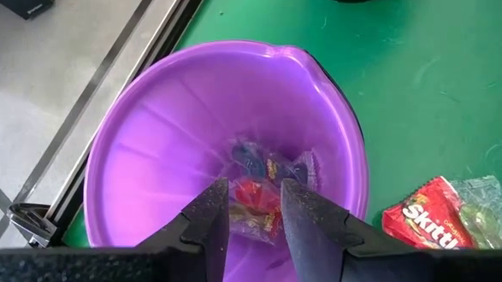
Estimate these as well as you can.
Q1. After a horizontal flip of the image, would the orange-red candy wrapper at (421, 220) sit on the left side of the purple cup?
A1. Yes

Q2. When the gripper slides sideways to push the orange-red candy wrapper, which side of the gripper trails, left or right, from the camera's view?
A2. Left

Q3. If a waterline drawn on the image rose steadily from its bottom edge, which of the orange-red candy wrapper or the purple cup would it reach first?
A3. The orange-red candy wrapper

